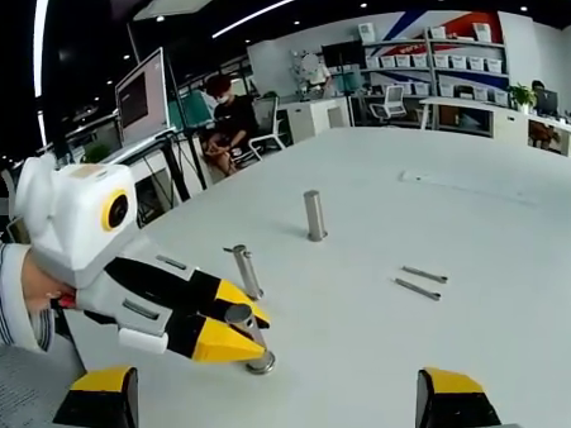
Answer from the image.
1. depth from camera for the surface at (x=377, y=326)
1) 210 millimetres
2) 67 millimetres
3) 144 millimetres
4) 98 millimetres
1
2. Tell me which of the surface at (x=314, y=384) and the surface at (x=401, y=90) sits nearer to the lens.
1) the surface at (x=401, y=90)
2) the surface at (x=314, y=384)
2
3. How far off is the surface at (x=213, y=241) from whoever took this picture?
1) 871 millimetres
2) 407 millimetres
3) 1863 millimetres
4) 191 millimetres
2
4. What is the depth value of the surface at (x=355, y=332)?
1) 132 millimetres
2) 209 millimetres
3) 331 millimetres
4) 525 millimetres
2
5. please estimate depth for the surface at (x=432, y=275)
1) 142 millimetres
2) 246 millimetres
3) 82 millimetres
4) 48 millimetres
2
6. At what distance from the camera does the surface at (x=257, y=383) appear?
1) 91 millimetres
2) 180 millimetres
2
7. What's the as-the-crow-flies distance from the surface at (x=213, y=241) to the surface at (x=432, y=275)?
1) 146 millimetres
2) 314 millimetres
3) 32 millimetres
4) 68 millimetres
2
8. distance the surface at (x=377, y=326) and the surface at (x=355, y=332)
22 millimetres
